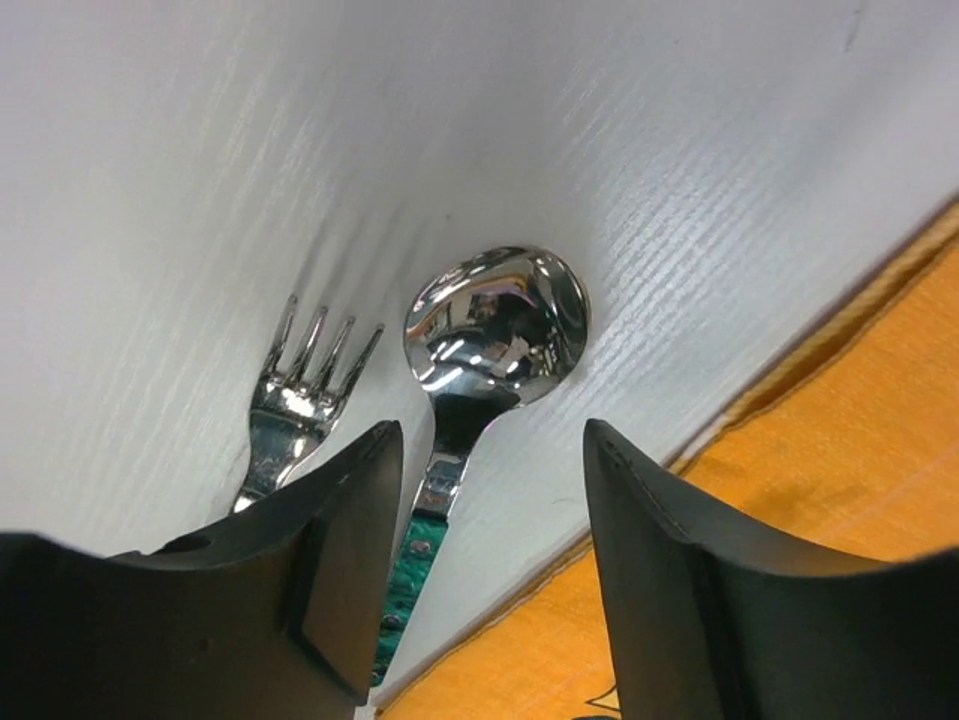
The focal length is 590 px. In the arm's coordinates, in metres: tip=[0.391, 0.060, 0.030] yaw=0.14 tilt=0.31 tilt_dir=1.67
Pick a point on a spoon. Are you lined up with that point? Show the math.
Spoon: pixel (495, 333)
Going straight down, the gripper lands at: (490, 420)
Gap right in the image ~ 0.002 m
Gap up in the image ~ 0.027 m
Image right, in the arm's axes = (cos(yaw), sin(yaw)) = (cos(0.14), sin(0.14)) = (0.990, 0.140)
Image up, in the arm's axes = (-sin(yaw), cos(yaw)) = (-0.140, 0.990)
Move = gap right * image right + gap up * image up = 0.002 * (0.990, 0.140) + 0.027 * (-0.140, 0.990) = (-0.002, 0.027) m
Goal = tip + move = (0.391, 0.060) + (-0.002, 0.027) = (0.389, 0.087) m
Distance to move = sqrt((-0.002)**2 + 0.027**2) = 0.027 m
Lined up (within 0.02 m)? 0.027 >= 0.02, so no
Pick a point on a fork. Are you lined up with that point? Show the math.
Fork: pixel (294, 408)
Going straight down, the gripper lands at: (490, 420)
Gap right in the image ~ -0.055 m
Gap up in the image ~ -0.001 m
Image right, in the arm's axes = (cos(yaw), sin(yaw)) = (cos(0.14), sin(0.14)) = (0.990, 0.140)
Image up, in the arm's axes = (-sin(yaw), cos(yaw)) = (-0.140, 0.990)
Move = gap right * image right + gap up * image up = -0.055 * (0.990, 0.140) + (-0.001) * (-0.140, 0.990) = (-0.054, -0.009) m
Goal = tip + move = (0.391, 0.060) + (-0.054, -0.009) = (0.337, 0.051) m
Distance to move = sqrt((-0.054)**2 + (-0.009)**2) = 0.055 m
Lined up (within 0.02 m)? 0.055 >= 0.02, so no
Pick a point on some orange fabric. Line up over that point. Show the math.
Orange fabric: pixel (836, 449)
Going straight down, the gripper lands at: (490, 420)
Gap right in the image ~ 0.097 m
Gap up in the image ~ -0.014 m
Image right, in the arm's axes = (cos(yaw), sin(yaw)) = (cos(0.14), sin(0.14)) = (0.990, 0.140)
Image up, in the arm's axes = (-sin(yaw), cos(yaw)) = (-0.140, 0.990)
Move = gap right * image right + gap up * image up = 0.097 * (0.990, 0.140) + (-0.014) * (-0.140, 0.990) = (0.098, 0.000) m
Goal = tip + move = (0.391, 0.060) + (0.098, 0.000) = (0.489, 0.060) m
Distance to move = sqrt(0.098**2 + 0.000**2) = 0.098 m
Lined up to begin with (within 0.02 m)? 0.098 >= 0.02, so no
